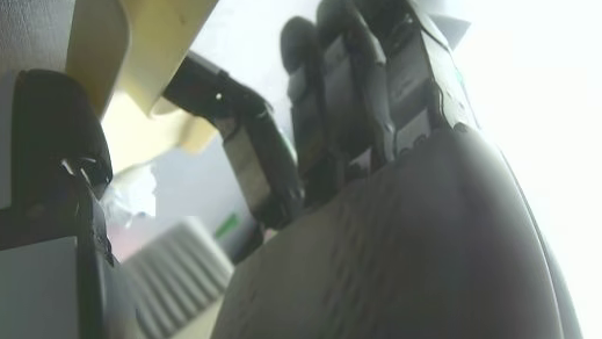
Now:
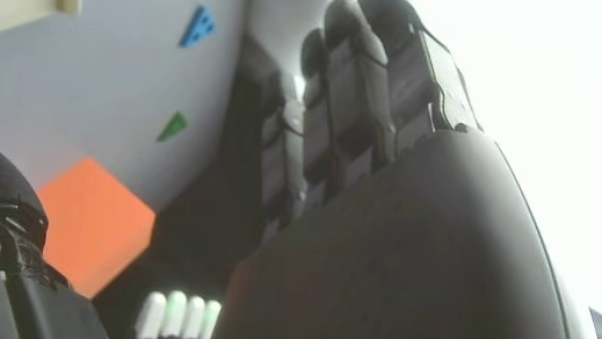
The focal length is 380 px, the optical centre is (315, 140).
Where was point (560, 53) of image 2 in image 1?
[597, 193]
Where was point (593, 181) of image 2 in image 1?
out of view
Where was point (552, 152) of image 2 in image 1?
[586, 274]
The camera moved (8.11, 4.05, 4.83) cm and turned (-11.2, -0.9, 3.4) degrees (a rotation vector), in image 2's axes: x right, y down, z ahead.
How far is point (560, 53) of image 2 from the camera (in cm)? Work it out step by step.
In image 1: (597, 193)
Lens distortion: small
Corrected for the turn = (597, 193) rotated by (11.2, 0.9, -3.4) degrees = (606, 101)
Shift in y = 101 - 53 = 48 px
Pixels from centre = 101 - 140 = -39 px
Depth = (focal length * move down - pixels from centre * move ahead) / shift = (380 * 4.05 - (-39) * 4.83) / 48 = (1539 - (-188.37)) / 48 = 1727.37 / 48 = 36.0 cm
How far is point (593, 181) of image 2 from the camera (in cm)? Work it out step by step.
In image 1: out of view, so can't triangulate
Estimated depth ≈ 46.6 cm
